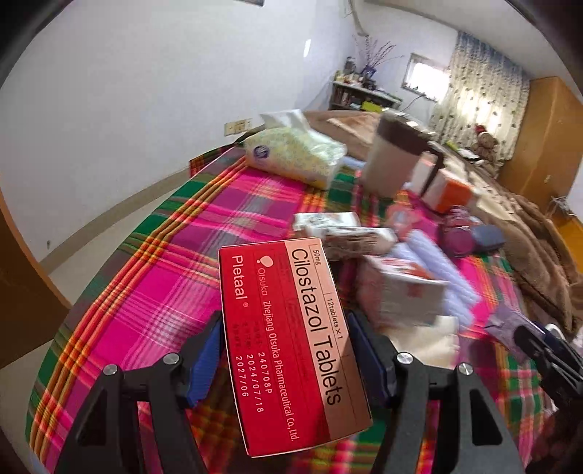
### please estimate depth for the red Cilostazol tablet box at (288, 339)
roughly 98 mm

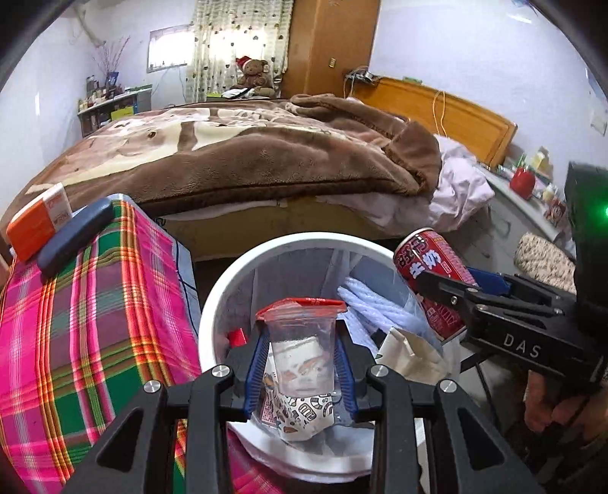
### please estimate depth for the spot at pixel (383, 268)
roughly 268 mm

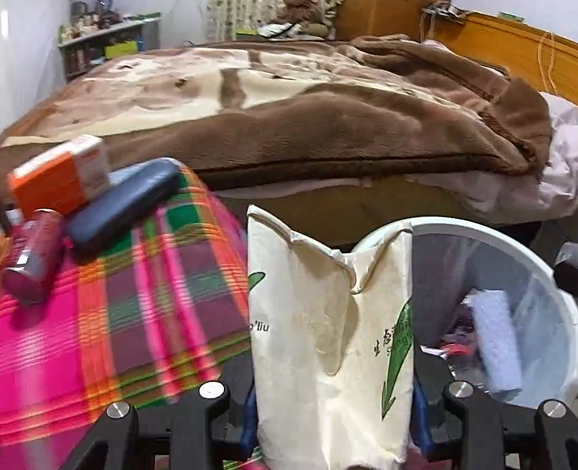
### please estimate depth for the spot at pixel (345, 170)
roughly 603 mm

